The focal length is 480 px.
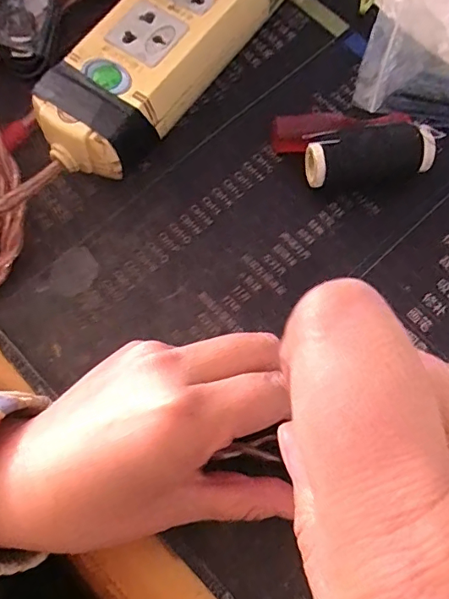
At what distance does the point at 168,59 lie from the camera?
26.4 cm

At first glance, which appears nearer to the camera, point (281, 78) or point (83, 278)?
point (83, 278)

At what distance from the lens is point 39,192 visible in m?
0.27

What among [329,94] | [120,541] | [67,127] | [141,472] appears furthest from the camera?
[329,94]

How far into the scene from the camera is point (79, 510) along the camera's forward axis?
0.16 metres

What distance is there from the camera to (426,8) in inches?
11.22

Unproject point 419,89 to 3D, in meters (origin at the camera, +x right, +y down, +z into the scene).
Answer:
(0.108, -0.113, 0.283)

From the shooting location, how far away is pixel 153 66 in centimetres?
26.4

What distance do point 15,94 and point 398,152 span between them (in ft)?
0.73

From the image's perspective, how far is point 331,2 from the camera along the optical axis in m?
0.32

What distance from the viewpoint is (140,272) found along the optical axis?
0.844 feet

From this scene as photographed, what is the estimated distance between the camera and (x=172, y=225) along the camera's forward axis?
0.27 meters

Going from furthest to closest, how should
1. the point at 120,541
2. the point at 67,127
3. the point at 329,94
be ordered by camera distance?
the point at 329,94
the point at 67,127
the point at 120,541

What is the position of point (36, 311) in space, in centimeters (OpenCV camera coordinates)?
(-9.6, 0.8, 25.0)

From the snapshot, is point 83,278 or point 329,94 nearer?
point 83,278

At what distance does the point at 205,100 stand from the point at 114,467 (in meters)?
0.22

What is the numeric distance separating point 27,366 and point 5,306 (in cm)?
3.5

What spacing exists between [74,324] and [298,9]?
9.48 inches

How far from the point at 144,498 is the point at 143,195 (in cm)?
16.9

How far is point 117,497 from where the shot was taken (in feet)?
0.52

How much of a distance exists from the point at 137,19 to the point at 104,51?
26mm

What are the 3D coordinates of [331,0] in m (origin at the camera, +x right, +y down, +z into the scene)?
(0.066, -0.181, 0.325)

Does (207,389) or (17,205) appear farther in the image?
(17,205)
